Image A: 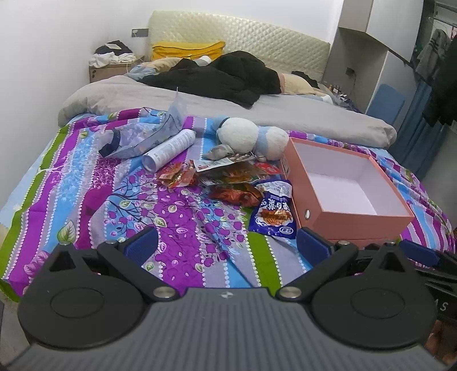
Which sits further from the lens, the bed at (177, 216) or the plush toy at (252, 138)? Comparing the plush toy at (252, 138) with the bed at (177, 216), the object at greater depth is the plush toy.
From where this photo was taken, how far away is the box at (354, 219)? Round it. The scene depth at the box at (354, 219) is 40cm.
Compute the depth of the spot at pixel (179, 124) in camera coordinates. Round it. The camera is separated from the spot at pixel (179, 124) by 65cm.
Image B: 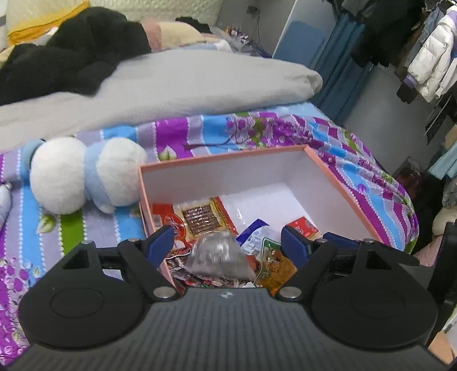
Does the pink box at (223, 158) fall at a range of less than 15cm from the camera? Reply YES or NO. NO
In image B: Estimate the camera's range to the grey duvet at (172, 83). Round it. Seen from the camera, the grey duvet at (172, 83) lies at a depth of 56cm.
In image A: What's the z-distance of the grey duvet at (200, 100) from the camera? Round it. The z-distance from the camera to the grey duvet at (200, 100) is 87cm.
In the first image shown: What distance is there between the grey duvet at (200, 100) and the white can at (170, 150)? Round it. The grey duvet at (200, 100) and the white can at (170, 150) are 38cm apart.
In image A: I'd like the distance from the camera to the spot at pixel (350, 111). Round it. Looking through the camera, the spot at pixel (350, 111) is about 118cm away.
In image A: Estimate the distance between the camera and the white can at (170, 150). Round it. Relative to the camera, the white can at (170, 150) sits at a depth of 59cm.
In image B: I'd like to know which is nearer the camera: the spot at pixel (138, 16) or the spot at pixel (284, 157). Of the spot at pixel (284, 157) and the spot at pixel (138, 16), the one nearer the lens is the spot at pixel (284, 157).
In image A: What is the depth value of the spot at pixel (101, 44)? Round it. The distance from the camera to the spot at pixel (101, 44) is 145cm.
